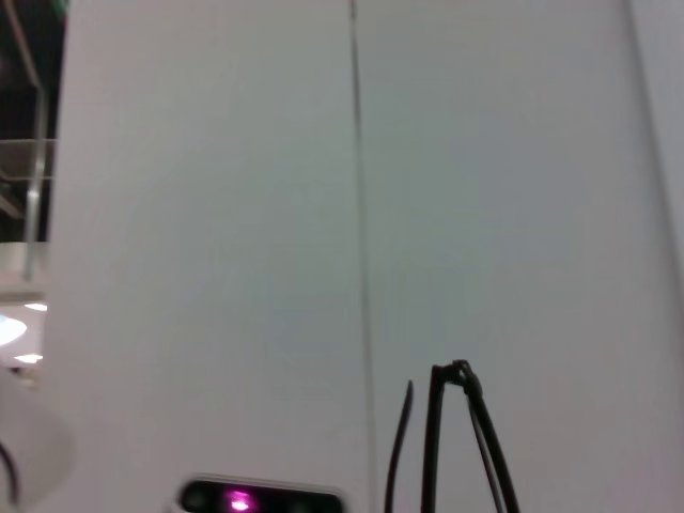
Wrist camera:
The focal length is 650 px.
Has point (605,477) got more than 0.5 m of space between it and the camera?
Yes
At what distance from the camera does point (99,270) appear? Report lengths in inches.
Maybe 31.7 in.
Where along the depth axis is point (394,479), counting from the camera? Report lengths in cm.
Roughly 74.5 cm from the viewpoint.
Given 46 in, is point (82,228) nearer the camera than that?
Yes
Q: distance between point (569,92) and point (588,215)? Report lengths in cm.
Approximately 16.5 cm.
